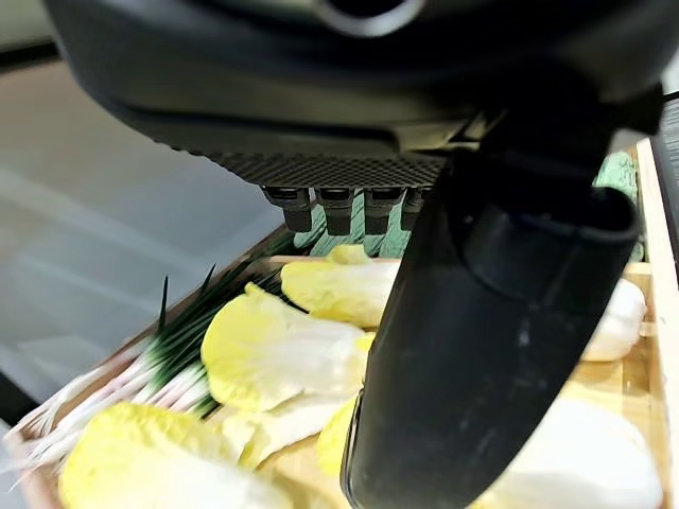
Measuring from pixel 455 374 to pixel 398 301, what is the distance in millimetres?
18

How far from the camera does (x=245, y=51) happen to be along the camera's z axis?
43 millimetres

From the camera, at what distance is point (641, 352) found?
0.789 feet

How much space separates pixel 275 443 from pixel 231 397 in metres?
0.064

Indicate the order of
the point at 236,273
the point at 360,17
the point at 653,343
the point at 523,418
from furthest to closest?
the point at 236,273
the point at 653,343
the point at 523,418
the point at 360,17

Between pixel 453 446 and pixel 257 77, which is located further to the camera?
pixel 453 446

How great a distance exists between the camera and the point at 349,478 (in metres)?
0.103

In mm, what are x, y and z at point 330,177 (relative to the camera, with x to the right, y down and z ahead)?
(-7, -25, 90)

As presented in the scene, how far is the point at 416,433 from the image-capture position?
0.073m

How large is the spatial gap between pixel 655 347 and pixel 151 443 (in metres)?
0.358

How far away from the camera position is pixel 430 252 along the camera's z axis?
2.39 inches

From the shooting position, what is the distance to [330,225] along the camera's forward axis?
0.164 metres

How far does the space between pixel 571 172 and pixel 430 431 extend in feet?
0.189

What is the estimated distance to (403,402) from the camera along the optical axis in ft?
0.236

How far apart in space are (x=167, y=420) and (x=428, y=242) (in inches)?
10.60

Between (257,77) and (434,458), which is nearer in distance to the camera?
(257,77)

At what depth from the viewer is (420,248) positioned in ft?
0.208

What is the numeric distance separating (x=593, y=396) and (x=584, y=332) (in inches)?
9.37

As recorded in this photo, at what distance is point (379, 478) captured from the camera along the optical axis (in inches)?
3.48

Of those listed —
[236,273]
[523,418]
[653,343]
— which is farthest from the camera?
[236,273]

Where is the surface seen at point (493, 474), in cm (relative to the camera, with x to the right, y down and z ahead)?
(3.1, 4.6, 7.1)

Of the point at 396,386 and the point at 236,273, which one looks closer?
the point at 396,386

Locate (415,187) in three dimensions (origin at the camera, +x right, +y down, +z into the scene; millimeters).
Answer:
(18, -24, 97)
